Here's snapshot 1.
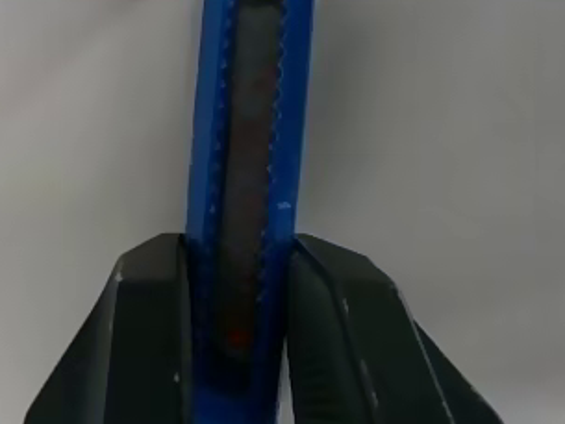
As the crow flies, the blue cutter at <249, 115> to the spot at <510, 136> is 0.047 m.
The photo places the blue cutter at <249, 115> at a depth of 0.095 m.
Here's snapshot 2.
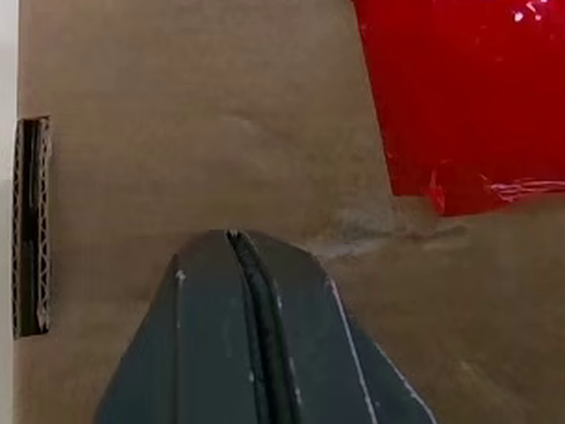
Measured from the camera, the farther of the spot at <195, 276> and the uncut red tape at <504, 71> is the uncut red tape at <504, 71>.
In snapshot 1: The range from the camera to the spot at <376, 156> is 0.117 m.
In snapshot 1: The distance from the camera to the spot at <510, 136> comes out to 0.120 m.
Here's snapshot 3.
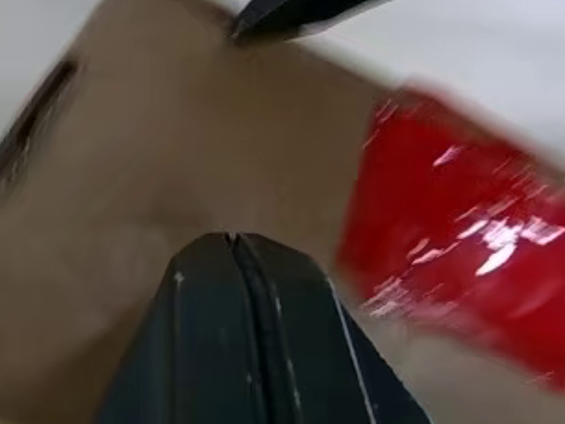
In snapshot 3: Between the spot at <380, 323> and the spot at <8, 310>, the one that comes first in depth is the spot at <8, 310>.
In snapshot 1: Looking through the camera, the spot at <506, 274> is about 0.119 m away.
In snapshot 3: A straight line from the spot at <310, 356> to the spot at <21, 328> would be 0.043 m long.
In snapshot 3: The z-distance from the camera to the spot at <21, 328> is 0.089 m.
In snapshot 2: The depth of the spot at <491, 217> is 0.112 m.
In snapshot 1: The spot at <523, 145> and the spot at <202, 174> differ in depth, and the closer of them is the spot at <202, 174>.
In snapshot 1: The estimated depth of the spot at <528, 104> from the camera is 0.120 m.
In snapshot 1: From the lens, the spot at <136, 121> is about 0.111 m away.
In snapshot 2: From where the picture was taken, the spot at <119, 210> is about 0.104 m away.
